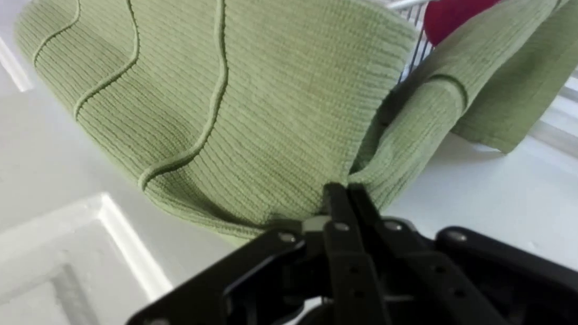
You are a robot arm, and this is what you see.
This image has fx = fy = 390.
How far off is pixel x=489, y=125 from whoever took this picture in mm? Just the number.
320
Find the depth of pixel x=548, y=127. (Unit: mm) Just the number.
355
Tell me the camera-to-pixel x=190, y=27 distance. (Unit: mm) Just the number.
201
